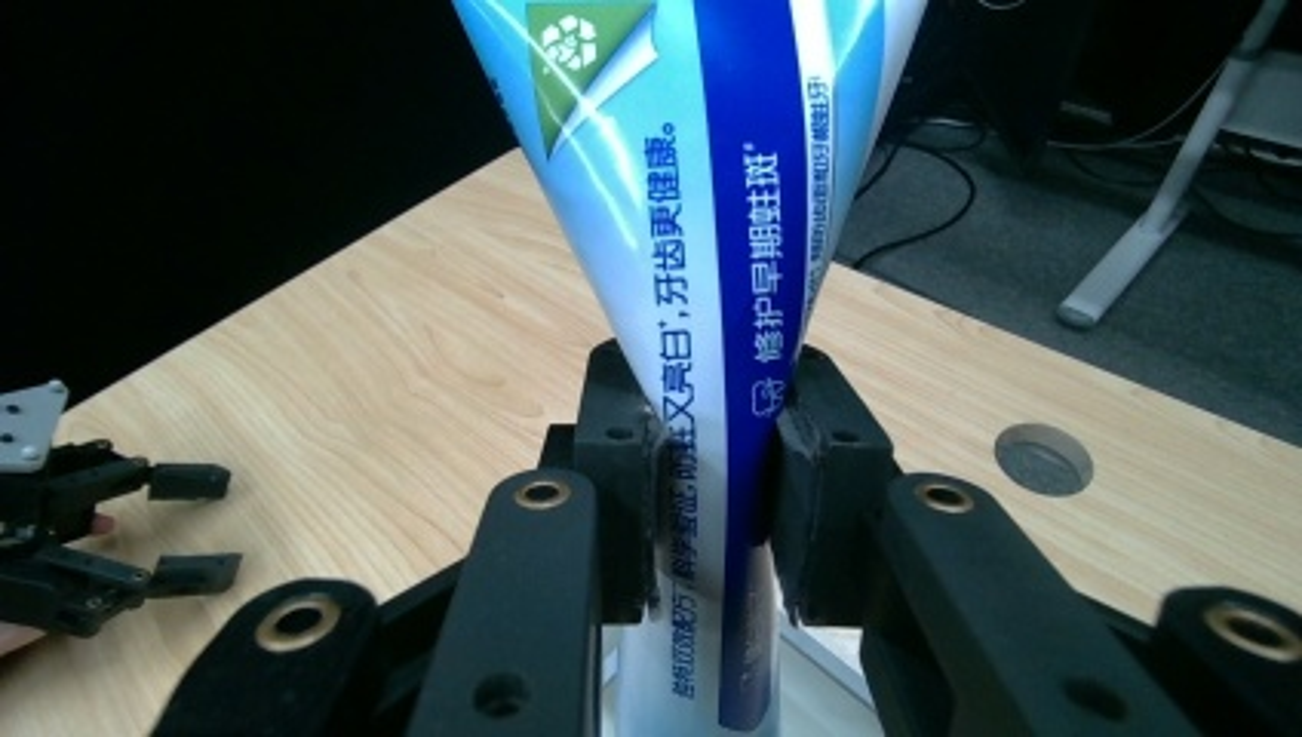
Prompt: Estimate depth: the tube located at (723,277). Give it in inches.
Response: 3.1

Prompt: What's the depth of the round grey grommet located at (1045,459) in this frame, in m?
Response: 0.380

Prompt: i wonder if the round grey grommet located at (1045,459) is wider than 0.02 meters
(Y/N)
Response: Y

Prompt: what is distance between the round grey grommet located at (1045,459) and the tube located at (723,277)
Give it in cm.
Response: 37.7

